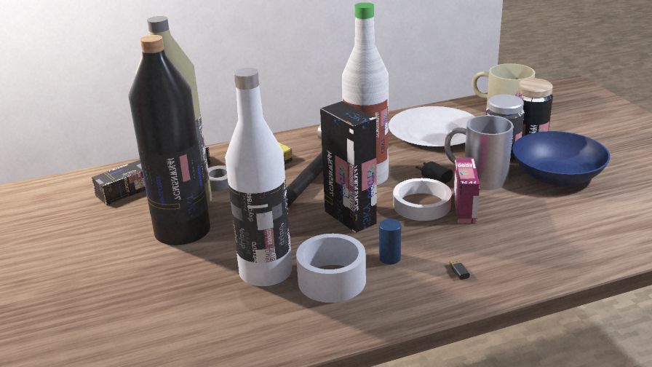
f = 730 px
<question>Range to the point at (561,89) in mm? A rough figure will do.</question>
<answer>roughly 1572 millimeters</answer>
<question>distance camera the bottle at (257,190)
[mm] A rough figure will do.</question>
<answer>roughly 939 millimeters</answer>
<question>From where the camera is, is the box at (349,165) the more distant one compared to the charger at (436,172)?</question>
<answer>no</answer>
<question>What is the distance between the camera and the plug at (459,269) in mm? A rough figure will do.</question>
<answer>roughly 1015 millimeters</answer>
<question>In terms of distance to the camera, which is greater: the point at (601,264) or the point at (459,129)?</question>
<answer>the point at (459,129)</answer>
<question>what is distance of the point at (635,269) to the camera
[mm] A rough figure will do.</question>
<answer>roughly 1016 millimeters</answer>
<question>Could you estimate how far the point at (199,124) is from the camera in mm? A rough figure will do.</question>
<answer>roughly 1145 millimeters</answer>
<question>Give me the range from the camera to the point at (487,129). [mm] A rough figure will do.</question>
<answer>roughly 1242 millimeters</answer>
